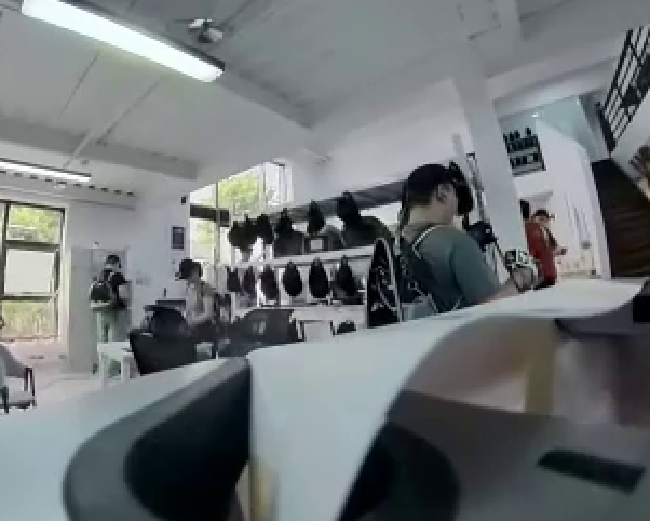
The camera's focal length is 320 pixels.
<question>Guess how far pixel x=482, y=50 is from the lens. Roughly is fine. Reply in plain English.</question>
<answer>That's 2.1 m.</answer>
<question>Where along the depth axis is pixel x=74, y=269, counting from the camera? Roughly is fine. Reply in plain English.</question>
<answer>Its depth is about 3.5 m.</answer>
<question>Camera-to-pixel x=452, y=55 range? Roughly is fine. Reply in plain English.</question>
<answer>Maybe 2.2 m.</answer>
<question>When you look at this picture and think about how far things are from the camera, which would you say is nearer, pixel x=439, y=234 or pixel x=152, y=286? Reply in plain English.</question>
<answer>Pixel x=439, y=234 is nearer the lens.</answer>
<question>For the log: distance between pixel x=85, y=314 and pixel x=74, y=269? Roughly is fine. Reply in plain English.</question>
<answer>roughly 0.6 m</answer>
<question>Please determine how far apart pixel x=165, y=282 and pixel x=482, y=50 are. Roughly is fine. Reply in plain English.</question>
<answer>Estimated: 4.9 m.</answer>
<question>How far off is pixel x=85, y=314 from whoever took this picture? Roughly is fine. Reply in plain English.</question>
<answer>Roughly 3.6 m.</answer>
